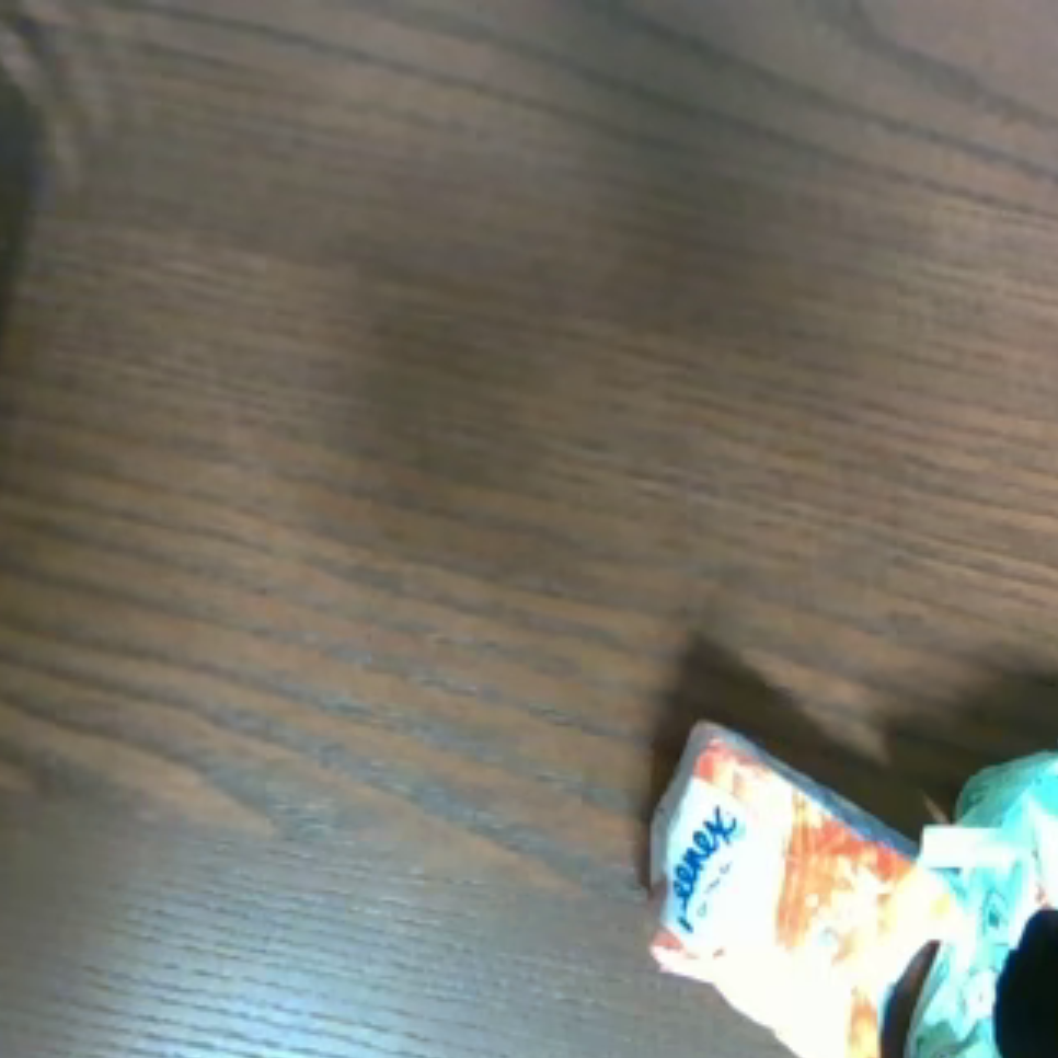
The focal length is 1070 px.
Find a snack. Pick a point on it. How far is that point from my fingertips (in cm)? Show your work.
Where the fingertips would meet: pixel (475, 971), depth ~ 9.5 cm
Snack: pixel (800, 905), depth ~ 21.5 cm
Forward = object depth - fingertip depth = 21.5 - 9.5 = 12.0 cm
Right of the fingertips ~ 6.4 cm
Down from the fingertips ~ 2.9 cm
Distance = sqrt(forward**2 + right**2 + down**2) = sqrt(12.0**2 + 6.4**2 + 2.9**2) = 13.9 cm
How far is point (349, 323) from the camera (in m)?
0.27
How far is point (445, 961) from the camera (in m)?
0.25
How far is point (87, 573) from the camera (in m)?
0.26
